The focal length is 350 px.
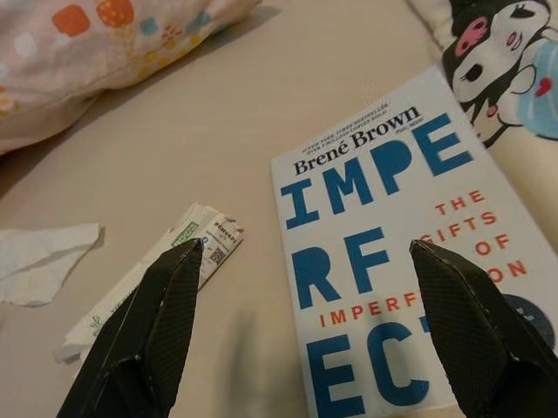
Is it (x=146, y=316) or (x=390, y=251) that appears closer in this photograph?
(x=146, y=316)

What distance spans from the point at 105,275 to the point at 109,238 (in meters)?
0.03

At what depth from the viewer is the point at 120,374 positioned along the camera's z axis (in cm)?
6.4

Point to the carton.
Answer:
(150, 266)

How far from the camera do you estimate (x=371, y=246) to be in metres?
0.22

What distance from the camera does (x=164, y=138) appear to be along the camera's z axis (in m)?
0.35

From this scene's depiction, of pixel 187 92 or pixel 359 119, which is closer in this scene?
pixel 359 119

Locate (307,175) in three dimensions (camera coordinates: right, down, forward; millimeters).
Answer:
(21, -25, 273)

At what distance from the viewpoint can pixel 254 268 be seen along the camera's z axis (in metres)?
0.24

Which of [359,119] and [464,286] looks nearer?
[464,286]

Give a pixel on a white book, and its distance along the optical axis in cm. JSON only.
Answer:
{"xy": [396, 253], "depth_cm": 20.8}

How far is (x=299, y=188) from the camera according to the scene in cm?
26.9

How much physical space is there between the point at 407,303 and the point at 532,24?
0.868 feet

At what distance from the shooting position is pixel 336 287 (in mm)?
213

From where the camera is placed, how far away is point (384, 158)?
0.24m

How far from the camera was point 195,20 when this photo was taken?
1.288 feet

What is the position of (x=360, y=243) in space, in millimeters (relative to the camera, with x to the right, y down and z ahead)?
(51, 22, 221)

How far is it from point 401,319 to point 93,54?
14.04 inches

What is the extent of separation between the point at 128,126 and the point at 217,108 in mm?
96
